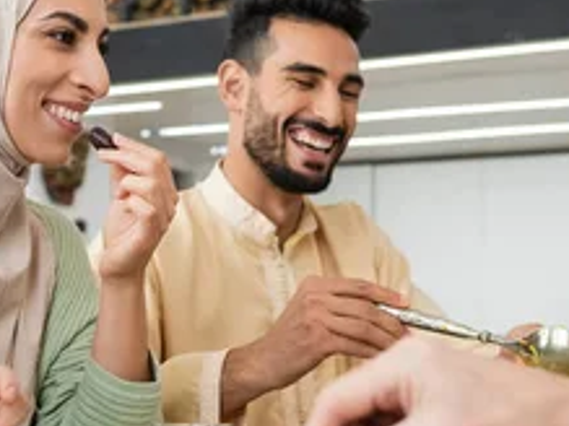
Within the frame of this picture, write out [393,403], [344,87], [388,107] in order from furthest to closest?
1. [388,107]
2. [344,87]
3. [393,403]

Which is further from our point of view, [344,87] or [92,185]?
[92,185]

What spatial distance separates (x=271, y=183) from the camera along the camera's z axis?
310cm

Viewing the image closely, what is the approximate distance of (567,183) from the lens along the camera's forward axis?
763 cm

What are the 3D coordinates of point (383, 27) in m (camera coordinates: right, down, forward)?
(0.39, -0.74, 5.49)

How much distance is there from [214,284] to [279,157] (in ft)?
1.08

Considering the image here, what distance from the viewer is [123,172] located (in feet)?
6.64

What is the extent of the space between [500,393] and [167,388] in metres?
1.61

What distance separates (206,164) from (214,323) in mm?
5226

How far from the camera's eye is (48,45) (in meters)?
2.07

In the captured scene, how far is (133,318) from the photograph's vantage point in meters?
1.91

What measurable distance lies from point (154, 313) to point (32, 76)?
3.05 ft

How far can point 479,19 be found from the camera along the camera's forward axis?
5327 mm

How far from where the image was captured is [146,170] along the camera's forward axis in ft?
6.55

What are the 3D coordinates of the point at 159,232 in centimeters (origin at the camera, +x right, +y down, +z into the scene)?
(-18, 3, 197)

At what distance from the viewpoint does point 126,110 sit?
6.56 metres

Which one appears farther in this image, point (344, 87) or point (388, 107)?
point (388, 107)

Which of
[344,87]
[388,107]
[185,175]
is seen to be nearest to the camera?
[344,87]

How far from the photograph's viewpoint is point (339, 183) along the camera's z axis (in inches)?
321

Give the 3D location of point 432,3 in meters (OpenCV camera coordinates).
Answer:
(0.58, -0.82, 5.44)

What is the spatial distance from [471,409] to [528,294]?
683 centimetres

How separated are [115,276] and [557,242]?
5.94 meters

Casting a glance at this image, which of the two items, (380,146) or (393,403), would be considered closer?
(393,403)
